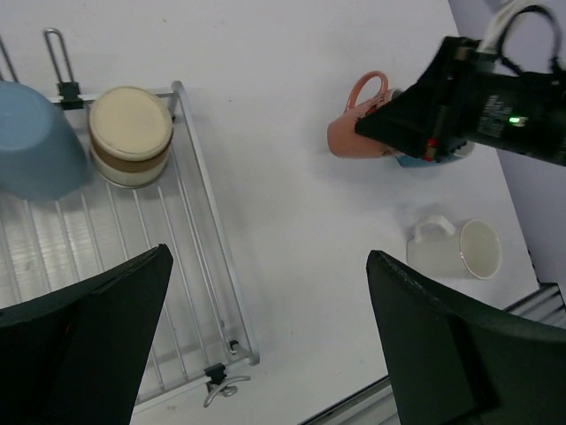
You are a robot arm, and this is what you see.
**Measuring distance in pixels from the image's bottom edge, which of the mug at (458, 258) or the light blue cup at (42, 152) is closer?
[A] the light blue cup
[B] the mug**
B

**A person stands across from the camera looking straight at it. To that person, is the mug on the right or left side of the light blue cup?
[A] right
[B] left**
B

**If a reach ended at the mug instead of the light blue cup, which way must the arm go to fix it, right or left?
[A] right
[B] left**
B

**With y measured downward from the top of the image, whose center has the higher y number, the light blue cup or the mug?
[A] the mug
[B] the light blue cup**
A

